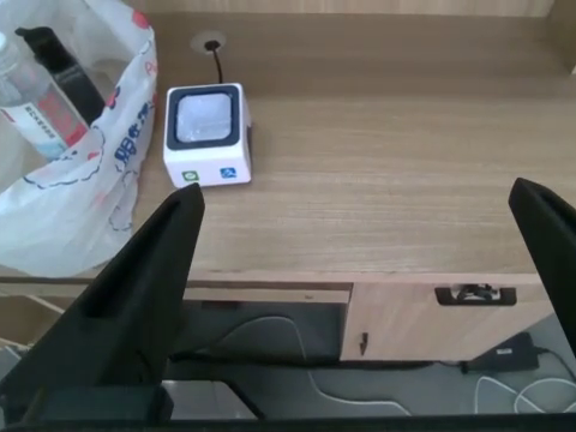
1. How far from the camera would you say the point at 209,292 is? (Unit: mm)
557
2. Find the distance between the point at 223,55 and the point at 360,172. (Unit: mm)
297
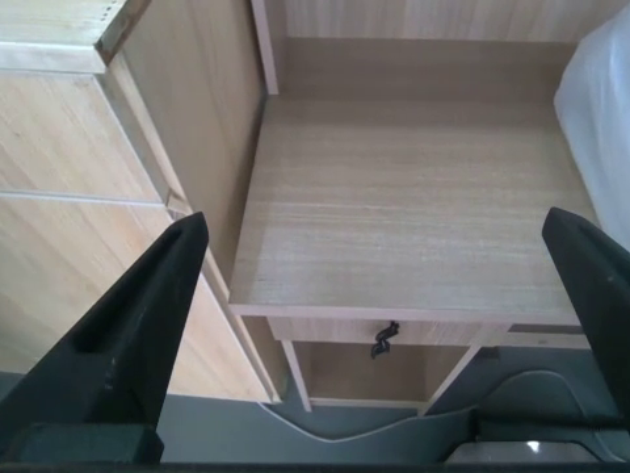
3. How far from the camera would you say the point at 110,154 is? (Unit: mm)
324
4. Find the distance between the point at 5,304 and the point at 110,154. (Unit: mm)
451
